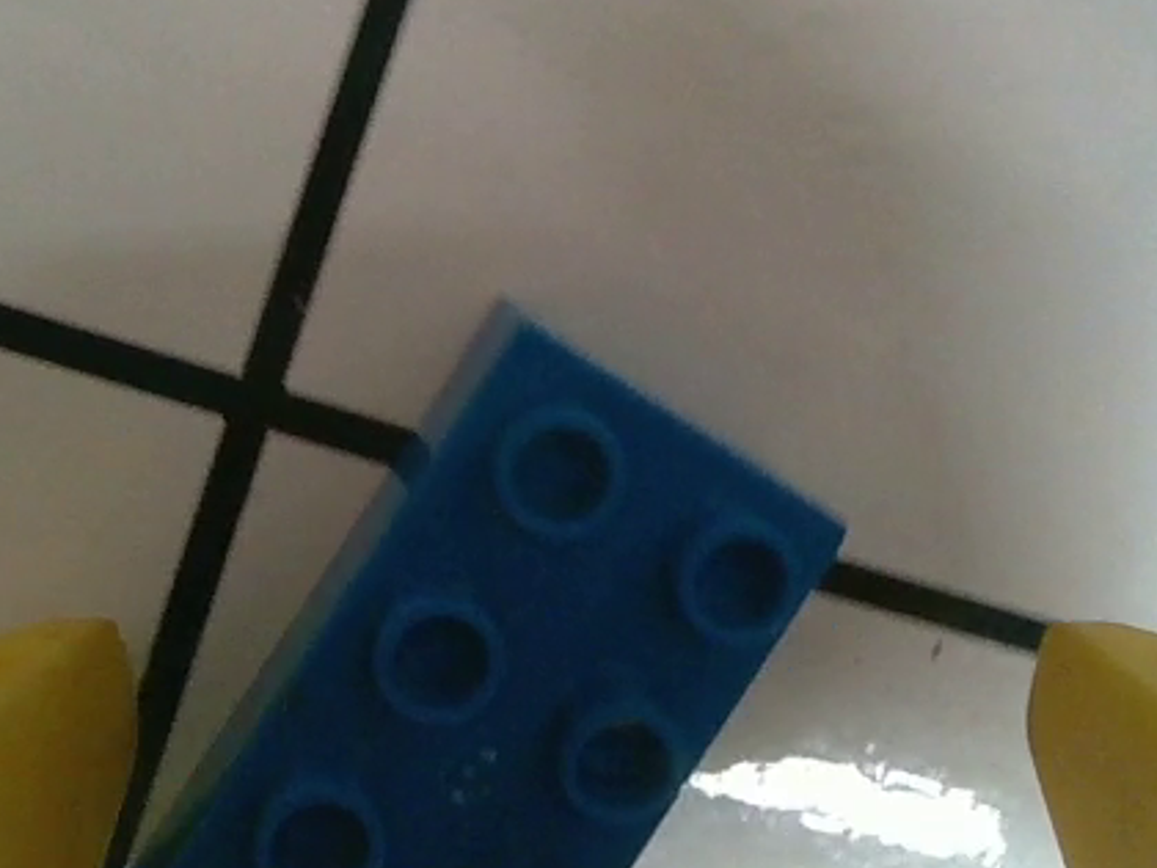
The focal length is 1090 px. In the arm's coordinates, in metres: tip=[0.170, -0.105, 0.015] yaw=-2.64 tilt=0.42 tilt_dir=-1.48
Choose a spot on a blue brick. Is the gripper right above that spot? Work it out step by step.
Blue brick: at (513, 687)
Going straight down, the gripper lands at: (578, 673)
Offset right in the picture: about -0.006 m
Offset up in the picture: about 0.001 m
Picture right, in the arm's axes = (cos(yaw), sin(yaw)) = (cos(-2.64), sin(-2.64)) = (-0.877, -0.481)
Picture up, in the arm's axes = (-sin(yaw), cos(yaw)) = (0.481, -0.877)
Move = offset right * picture right + offset up * picture up = -0.006 * (-0.877, -0.481) + 0.001 * (0.481, -0.877) = (0.006, 0.002) m
New position = tip + move = (0.170, -0.105) + (0.006, 0.002) = (0.176, -0.103) m
Distance to move = sqrt(0.006^2 + 0.002^2) = 0.006 m
Lined up (within 0.02 m)? 0.006 < 0.02, so yes
